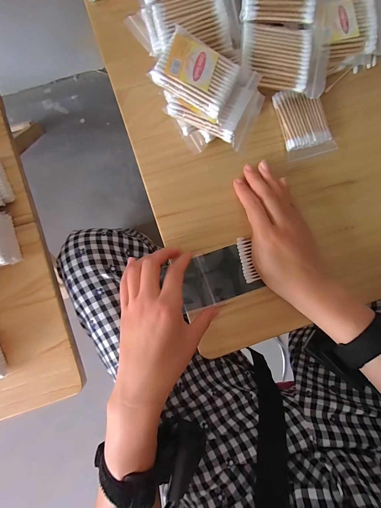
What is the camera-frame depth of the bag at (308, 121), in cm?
30.7
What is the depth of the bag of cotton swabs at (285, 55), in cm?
25.1
